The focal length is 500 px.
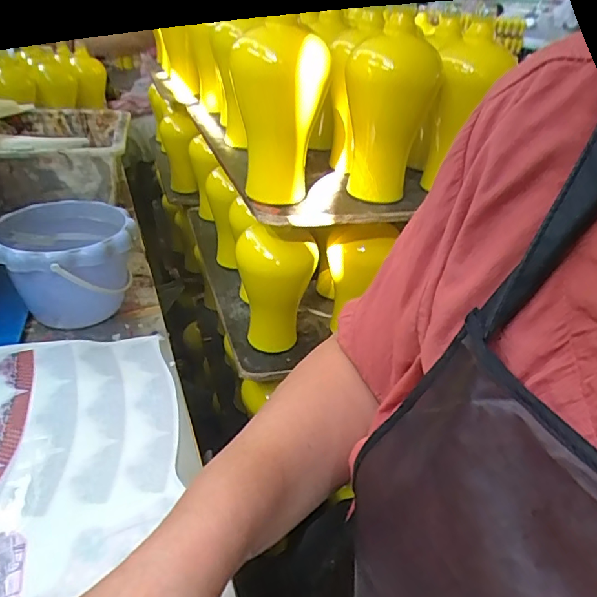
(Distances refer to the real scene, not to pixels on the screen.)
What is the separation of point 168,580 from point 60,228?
54.4 centimetres

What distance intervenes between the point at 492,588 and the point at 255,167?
1.548 feet

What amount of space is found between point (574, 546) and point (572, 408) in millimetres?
51

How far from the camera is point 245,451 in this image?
0.946ft

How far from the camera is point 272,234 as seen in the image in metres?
0.615

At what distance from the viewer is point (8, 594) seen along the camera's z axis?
1.092ft

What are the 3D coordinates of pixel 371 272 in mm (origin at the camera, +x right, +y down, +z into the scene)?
(100, -36, 684)

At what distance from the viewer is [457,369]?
22.8 centimetres

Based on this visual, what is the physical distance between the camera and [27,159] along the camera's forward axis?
2.424ft

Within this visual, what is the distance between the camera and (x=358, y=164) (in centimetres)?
58.8

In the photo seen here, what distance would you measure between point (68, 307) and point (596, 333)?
54.1cm

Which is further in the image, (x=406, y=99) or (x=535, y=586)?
(x=406, y=99)

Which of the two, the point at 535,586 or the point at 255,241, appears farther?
the point at 255,241

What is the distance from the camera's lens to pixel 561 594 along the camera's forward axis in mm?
171

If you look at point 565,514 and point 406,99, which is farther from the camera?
point 406,99

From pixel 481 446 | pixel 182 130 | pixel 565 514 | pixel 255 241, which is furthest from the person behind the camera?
pixel 182 130

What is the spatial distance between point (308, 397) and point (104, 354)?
0.308 metres

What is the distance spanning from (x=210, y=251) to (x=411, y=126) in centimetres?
57.2

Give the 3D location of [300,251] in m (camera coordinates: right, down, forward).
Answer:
(0.003, -0.059, 0.619)

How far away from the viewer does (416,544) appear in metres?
0.218

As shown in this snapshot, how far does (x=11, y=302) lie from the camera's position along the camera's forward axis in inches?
24.67

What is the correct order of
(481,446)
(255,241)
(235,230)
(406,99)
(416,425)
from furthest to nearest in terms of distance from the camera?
(235,230)
(255,241)
(406,99)
(416,425)
(481,446)

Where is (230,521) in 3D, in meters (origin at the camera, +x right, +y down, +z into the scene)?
(-0.033, 0.110, 0.245)
